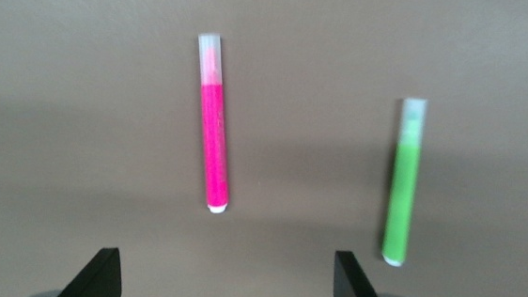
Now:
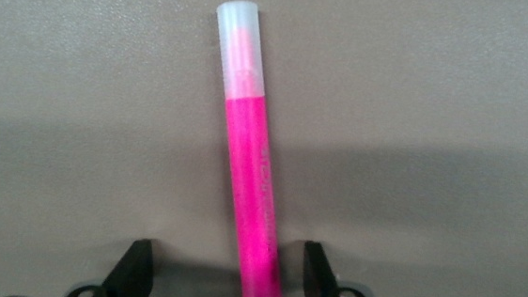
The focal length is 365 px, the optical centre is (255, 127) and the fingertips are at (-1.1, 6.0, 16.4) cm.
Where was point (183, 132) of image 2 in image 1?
[168, 107]
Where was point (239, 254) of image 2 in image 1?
[205, 164]
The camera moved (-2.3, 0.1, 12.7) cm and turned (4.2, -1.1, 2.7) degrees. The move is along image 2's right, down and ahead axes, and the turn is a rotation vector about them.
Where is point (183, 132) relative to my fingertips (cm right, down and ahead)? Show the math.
Same point in image 1: (168, 107)
Lens distortion: small
With the camera's turn undone = (168, 107) rotated by (-4.2, 1.1, -2.7) degrees = (175, 138)
Disparity in x = 175 − 183 = -8 px, too small to triangulate
Depth by eye ≈ 14.6 cm
Right of the camera = (x − centre x) × depth ÷ focal length = (183 − 255) × 14.6 ÷ 365 = -2.9 cm
Down from the camera = (y − centre y) × depth ÷ focal length = (132 − 127) × 14.6 ÷ 365 = 0.2 cm
Offset = (right, down, depth) − fingertips = (-2.9, 0.2, 14.6) − (-1.1, 6.0, 16.4) = (-1.8, -5.8, -1.8) cm
Would the fingertips close on that exact spot? no
